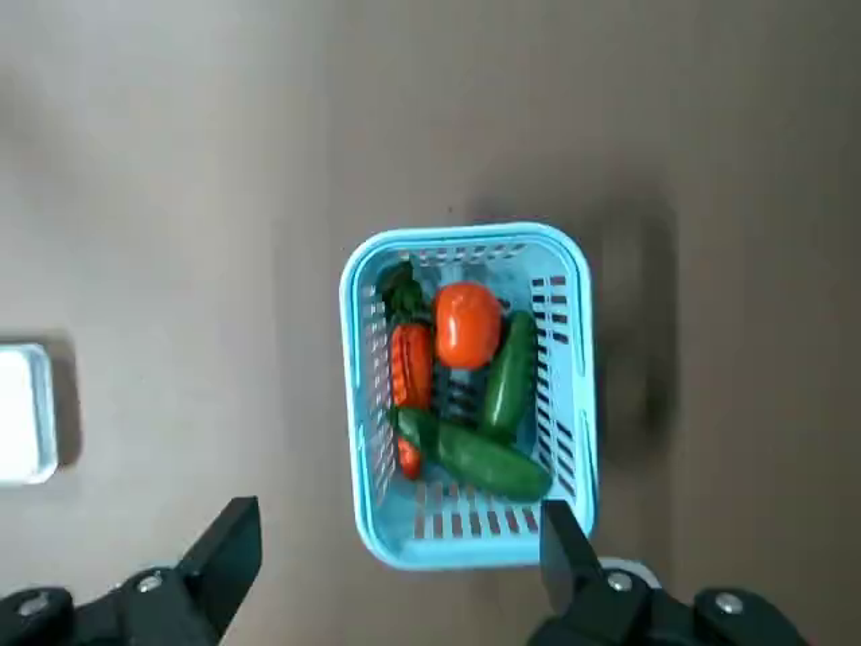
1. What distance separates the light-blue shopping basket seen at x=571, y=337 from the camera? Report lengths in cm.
43cm.
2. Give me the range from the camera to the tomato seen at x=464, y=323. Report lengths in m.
0.49m.
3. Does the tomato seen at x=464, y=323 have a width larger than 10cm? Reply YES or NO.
NO
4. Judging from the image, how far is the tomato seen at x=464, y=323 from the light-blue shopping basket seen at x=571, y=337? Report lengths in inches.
Just about 4in.
